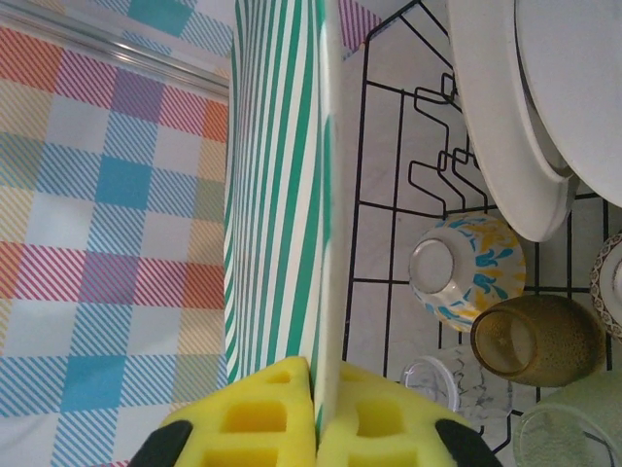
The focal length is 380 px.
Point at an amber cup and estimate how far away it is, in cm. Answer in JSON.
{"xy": [535, 341], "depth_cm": 25.4}
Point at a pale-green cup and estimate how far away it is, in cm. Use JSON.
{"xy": [573, 428], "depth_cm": 19.8}
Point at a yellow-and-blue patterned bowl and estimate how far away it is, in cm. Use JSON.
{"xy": [471, 268], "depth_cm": 33.5}
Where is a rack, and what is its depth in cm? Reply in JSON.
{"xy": [389, 195], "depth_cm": 53.8}
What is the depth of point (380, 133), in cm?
57.1
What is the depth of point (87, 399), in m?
0.627
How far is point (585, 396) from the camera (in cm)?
21.4
